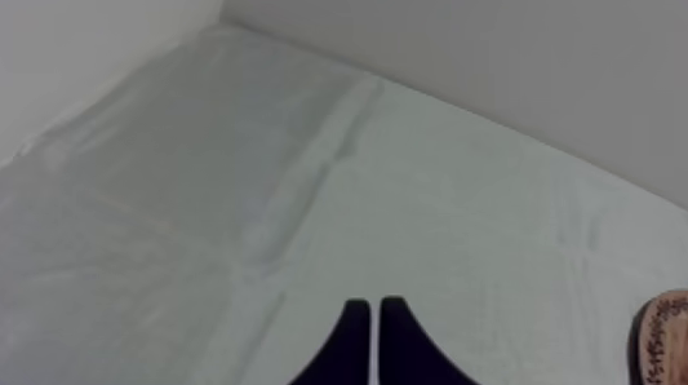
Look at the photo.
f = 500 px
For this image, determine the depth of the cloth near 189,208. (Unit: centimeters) Approx. 39.6 cm.
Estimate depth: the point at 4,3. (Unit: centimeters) Approx. 31.3 cm.
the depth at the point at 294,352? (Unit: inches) Approx. 12.4 in.
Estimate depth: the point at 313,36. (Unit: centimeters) Approx. 66.7 cm.
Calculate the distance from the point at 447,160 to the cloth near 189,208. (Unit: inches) Approx. 11.4 in.
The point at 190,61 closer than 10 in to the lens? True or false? False.
